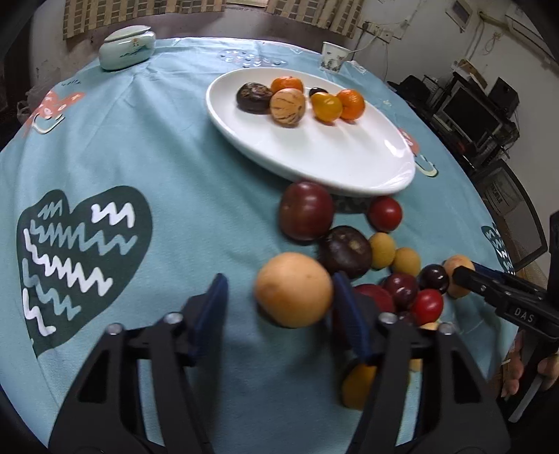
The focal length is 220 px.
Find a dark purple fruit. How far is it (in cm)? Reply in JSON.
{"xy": [344, 249], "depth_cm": 13.8}
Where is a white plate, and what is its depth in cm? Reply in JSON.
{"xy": [363, 158], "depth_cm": 23.4}
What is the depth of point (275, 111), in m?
0.208
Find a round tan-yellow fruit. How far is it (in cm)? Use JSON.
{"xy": [293, 289], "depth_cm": 10.0}
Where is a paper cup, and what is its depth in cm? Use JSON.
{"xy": [334, 56], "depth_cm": 40.9}
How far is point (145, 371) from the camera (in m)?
0.079
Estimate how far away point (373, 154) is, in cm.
24.7
